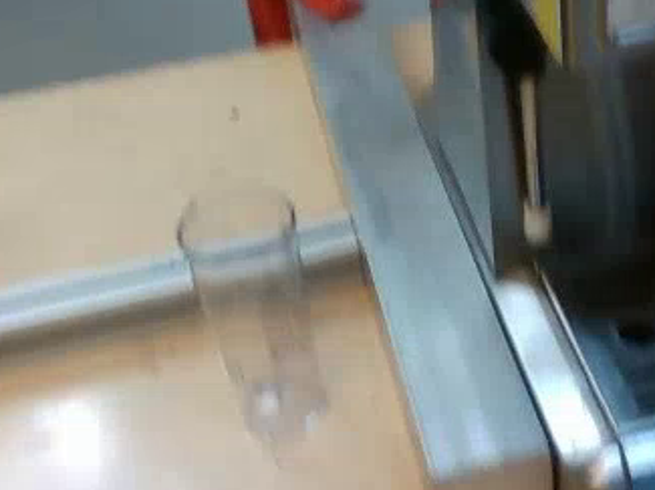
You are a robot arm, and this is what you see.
**Question:** What's the 3D distance the point at [575, 412] to the point at [172, 251]?
**Answer:** 30.0 centimeters

**Question:** what is distance of the point at [172, 251] to the camera
**Answer:** 72.4 centimeters

**Question:** How far does the camera sit from the point at [238, 79]?
**Answer:** 86.3 centimeters

